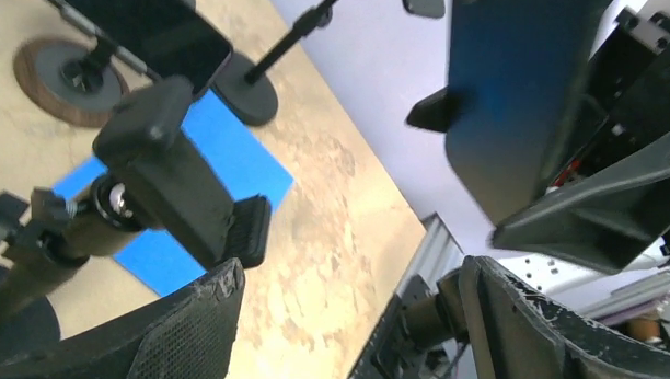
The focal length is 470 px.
Let me know whether the spot at pixel 232,210 is farther from the camera than 50 cm. Yes or no? -> No
Quick one: depth of the spot at pixel 171,203? Tell me briefly. -> Somewhere near 16.6 cm.
What's the distance from my viewpoint to the spot at pixel 159,85? Tell me briefly. -> That's 16.6 cm.
How far apart, point to point, are the spot at pixel 638,72 and the spot at pixel 92,346? Tell me briefly. -> ~25.1 cm
What's the 3D distance the spot at pixel 171,203 to the spot at pixel 232,210? Tell me briefly. -> Around 4.0 cm, point to point.
